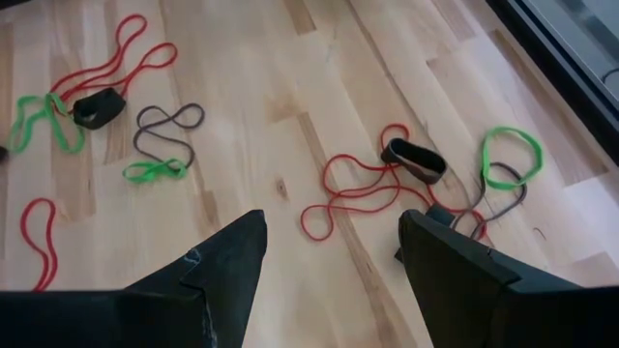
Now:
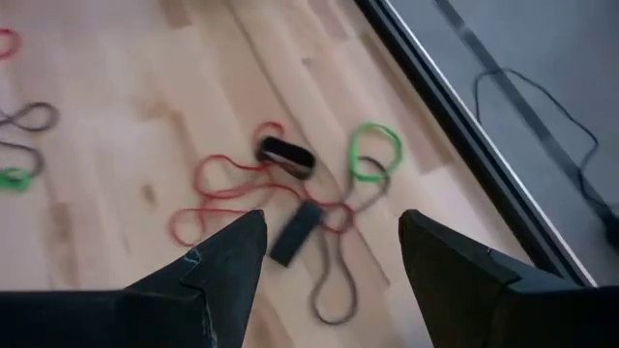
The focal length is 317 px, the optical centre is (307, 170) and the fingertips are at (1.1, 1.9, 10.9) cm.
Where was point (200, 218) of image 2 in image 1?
[328, 215]
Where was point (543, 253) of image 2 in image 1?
out of view
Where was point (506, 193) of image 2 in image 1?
out of view
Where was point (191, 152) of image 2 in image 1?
[318, 151]
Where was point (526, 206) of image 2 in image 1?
out of view
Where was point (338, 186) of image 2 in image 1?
[466, 191]
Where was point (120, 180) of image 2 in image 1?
[256, 174]
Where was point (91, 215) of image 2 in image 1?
[232, 203]
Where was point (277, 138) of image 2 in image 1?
[402, 140]
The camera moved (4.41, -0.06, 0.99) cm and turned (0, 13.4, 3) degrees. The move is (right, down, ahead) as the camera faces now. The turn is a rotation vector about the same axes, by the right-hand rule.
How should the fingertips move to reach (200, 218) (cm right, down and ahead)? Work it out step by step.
Same point in image 1: (328, 215)
Lens distortion: small
Without the rotation = (328, 215) rotated by (0, -13.4, -3) degrees = (256, 216)
Parallax in x = 256 - 200 = 56 px
Pixels from centre = 256 - 307 = -51 px
Depth = (focal length * move right - pixels from centre * move ahead) / parallax = (317 * 4.41 - (-51) * 0.99) / 56 = (1397.97 - (-50.49)) / 56 = 1448.46 / 56 = 25.9 cm
Right of the camera = (x - centre x) * depth / focal length = (200 - 307) * 25.9 / 317 = -8.7 cm
Down from the camera = (y - centre y) * depth / focal length = (218 - 170) * 25.9 / 317 = 3.9 cm
Offset = (right, down, depth) - fingertips = (-8.7, 3.9, 25.9) - (1.1, 1.9, 10.9) = (-9.8, 2.0, 15.0) cm
Would the fingertips close on that exact spot? no
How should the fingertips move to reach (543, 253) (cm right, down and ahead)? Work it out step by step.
Same point in image 1: out of view, so can't triangulate
Depth: about 26.5 cm
Right of the camera: about 20.0 cm
Down from the camera: about 7.1 cm
Offset = (right, down, depth) - fingertips = (20.0, 7.1, 26.5) - (1.1, 1.9, 10.9) = (18.9, 5.2, 15.6) cm
Would the fingertips close on that exact spot? no
